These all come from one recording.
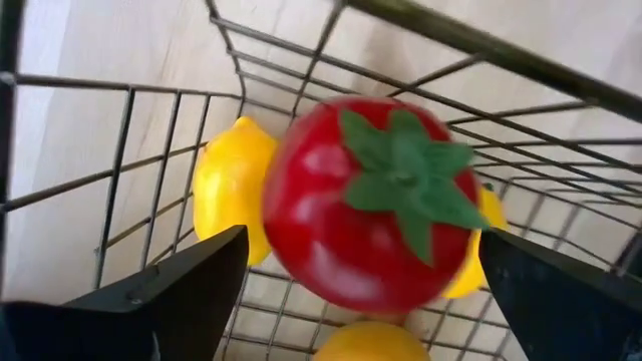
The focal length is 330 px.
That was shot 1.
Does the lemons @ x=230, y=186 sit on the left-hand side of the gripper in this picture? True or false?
True
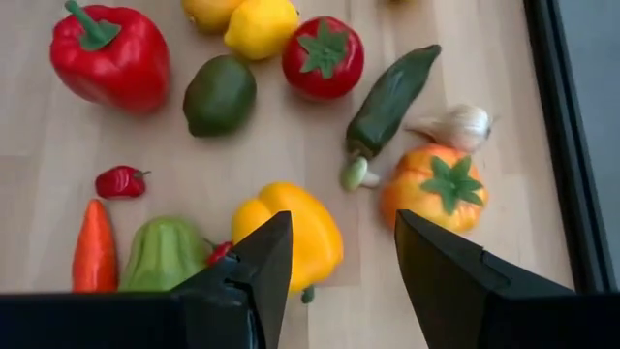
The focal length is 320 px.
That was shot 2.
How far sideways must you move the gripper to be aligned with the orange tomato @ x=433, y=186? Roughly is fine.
Right 8 cm
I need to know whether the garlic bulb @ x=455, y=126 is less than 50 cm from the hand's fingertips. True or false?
True
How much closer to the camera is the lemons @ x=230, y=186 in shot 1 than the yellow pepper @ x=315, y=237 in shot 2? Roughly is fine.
8 cm
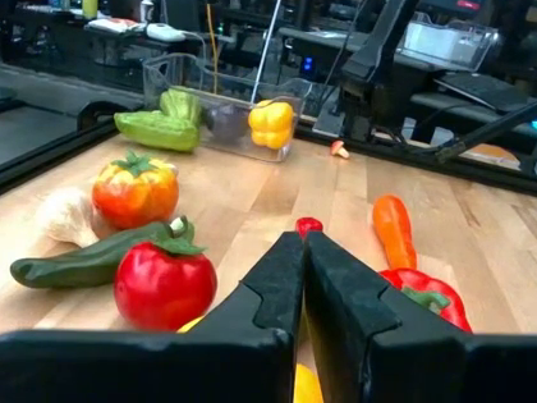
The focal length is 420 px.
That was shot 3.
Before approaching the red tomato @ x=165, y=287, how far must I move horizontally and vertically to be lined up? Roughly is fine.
Left 8 cm, down 11 cm
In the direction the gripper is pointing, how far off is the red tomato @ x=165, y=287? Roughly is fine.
14 cm
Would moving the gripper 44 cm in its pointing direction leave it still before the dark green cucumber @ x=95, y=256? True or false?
False
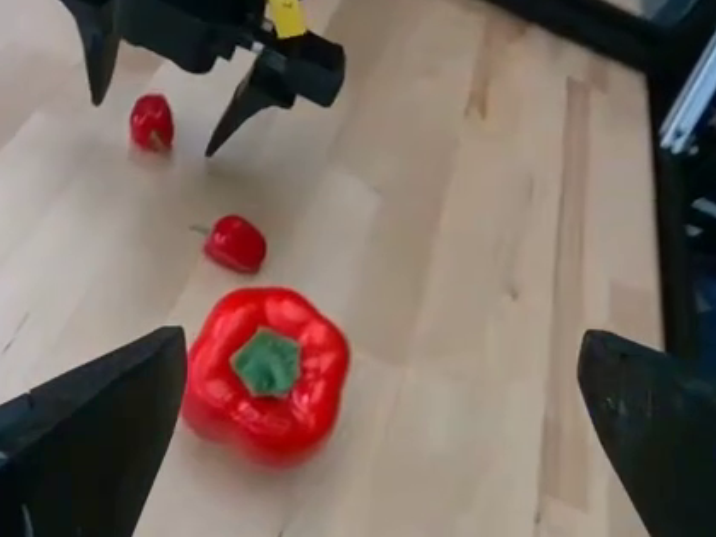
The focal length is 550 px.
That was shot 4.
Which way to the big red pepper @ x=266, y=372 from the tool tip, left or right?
Left
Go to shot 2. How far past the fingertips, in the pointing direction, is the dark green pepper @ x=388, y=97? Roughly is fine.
19 cm
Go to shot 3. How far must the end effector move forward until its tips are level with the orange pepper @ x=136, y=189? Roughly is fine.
26 cm
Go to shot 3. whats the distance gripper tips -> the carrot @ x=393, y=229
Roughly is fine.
37 cm
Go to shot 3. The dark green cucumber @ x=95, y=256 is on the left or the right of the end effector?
Left
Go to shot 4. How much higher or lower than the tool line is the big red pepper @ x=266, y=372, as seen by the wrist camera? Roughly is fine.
Down 6 cm
